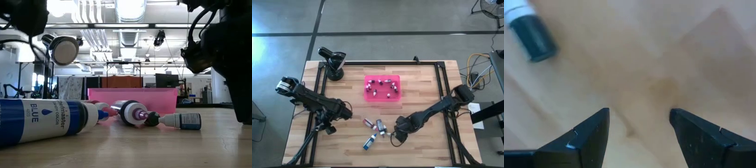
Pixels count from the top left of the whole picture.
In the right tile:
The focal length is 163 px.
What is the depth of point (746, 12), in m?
0.08
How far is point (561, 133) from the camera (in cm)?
12.8
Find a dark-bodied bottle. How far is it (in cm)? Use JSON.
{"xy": [528, 26], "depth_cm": 9.6}
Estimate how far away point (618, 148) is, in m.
0.12
